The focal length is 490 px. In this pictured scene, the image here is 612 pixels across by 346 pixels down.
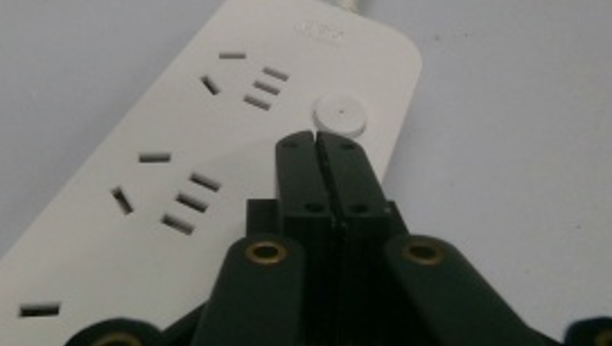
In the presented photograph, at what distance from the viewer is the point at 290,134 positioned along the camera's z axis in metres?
0.12

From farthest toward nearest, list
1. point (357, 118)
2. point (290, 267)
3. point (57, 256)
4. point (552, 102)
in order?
point (552, 102)
point (357, 118)
point (57, 256)
point (290, 267)

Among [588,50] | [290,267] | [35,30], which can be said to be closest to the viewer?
[290,267]

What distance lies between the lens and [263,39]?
14.7 cm

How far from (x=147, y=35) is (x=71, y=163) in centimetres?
6.4

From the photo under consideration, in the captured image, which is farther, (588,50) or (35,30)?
(588,50)

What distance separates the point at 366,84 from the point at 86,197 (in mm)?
82

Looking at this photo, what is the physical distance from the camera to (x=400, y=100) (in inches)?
5.61

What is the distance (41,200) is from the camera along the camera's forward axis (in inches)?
5.49

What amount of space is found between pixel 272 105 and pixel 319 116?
0.01 m

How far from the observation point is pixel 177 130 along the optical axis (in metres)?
0.12

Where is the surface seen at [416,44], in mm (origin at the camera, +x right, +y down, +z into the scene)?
(46, -54, 206)

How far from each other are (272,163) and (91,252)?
1.83 inches

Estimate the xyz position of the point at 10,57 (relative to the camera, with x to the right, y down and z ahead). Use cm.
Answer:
(-10.8, -4.2, 16.8)

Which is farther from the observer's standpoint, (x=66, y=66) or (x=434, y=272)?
(x=66, y=66)

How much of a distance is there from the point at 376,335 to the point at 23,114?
0.14m

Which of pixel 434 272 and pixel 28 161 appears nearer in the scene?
pixel 434 272

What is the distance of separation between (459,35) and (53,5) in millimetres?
170

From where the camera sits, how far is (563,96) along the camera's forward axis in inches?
7.93

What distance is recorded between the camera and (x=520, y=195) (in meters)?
0.17

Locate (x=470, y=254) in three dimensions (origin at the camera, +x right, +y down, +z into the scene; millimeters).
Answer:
(49, 24, 154)

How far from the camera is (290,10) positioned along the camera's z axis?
157 millimetres

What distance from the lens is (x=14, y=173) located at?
14.3cm
